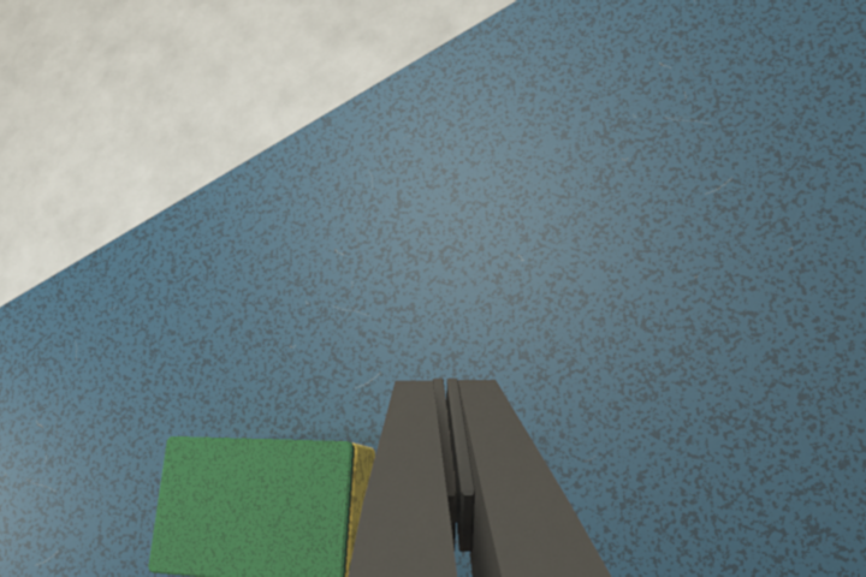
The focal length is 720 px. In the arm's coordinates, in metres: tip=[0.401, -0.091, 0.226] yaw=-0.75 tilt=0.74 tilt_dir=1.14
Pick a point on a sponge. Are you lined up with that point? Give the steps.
Sponge: at (259, 507)
Where the gripper would land if it went straight down: (543, 466)
Offset right in the picture ≈ -0.132 m
Offset up in the picture ≈ -0.017 m
Picture right, in the arm's axes = (cos(yaw), sin(yaw)) = (cos(-0.75), sin(-0.75)) = (0.732, -0.682)
Picture up, in the arm's axes = (-sin(yaw), cos(yaw)) = (0.682, 0.732)
Move = offset right × picture right + offset up × picture up = -0.132 × (0.732, -0.682) + (-0.017) × (0.682, 0.732) = (-0.108, 0.078) m
Target = tip + move = (0.401, -0.091) + (-0.108, 0.078) = (0.293, -0.013) m
Distance to move = √((-0.108)² + 0.078²) = 0.133 m
Lined up (within 0.02 m)? 0.133 ≥ 0.02, so no
